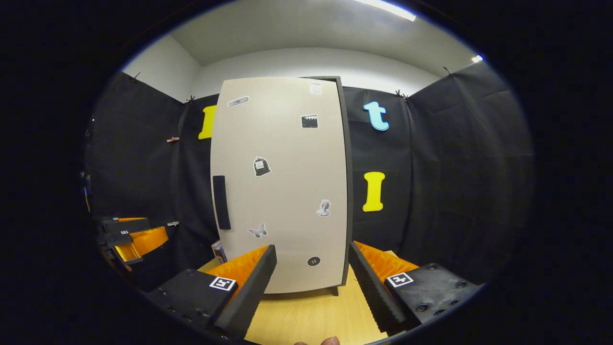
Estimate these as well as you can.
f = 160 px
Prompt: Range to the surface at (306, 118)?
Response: The image puts the surface at (306, 118) at a depth of 14.1 inches.

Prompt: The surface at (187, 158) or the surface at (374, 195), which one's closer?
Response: Comparing how far the surface at (374, 195) and the surface at (187, 158) are from the camera, the nearer is the surface at (187, 158).

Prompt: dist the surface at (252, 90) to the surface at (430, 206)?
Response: The surface at (252, 90) and the surface at (430, 206) are 46.0 inches apart.

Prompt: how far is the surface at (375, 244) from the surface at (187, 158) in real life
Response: The direct distance between the surface at (187, 158) and the surface at (375, 244) works out to 57.7 inches.

